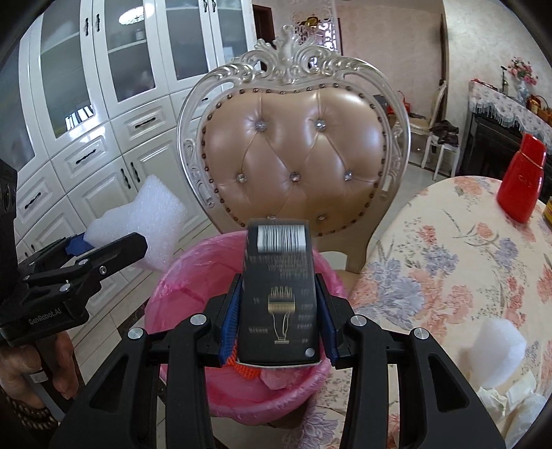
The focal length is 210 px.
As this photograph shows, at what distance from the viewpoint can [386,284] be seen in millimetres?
256

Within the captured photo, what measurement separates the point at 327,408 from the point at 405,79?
13.398 feet

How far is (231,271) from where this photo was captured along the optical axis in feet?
1.117

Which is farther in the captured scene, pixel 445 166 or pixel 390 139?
pixel 445 166

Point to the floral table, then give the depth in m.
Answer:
(449,259), 0.264 m

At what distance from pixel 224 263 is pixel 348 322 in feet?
0.899

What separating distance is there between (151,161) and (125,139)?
8.60 inches

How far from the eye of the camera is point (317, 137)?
40.5 centimetres

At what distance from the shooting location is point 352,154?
1.372 ft

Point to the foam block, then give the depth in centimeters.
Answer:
[145, 221], 12.8 centimeters

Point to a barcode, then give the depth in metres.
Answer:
(281, 238), 0.121 metres

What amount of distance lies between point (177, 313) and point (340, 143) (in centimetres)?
43.4

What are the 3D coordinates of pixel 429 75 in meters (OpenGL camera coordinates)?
(2.461, 2.468, -2.075)

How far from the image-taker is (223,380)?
27.9cm

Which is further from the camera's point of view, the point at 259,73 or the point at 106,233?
the point at 259,73

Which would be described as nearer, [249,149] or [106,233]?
[106,233]

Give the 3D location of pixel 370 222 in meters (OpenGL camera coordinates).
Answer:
(0.241, 0.014, -0.518)

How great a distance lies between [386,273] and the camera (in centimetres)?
26.9

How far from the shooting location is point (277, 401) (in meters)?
0.140

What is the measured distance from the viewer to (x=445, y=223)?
322 millimetres
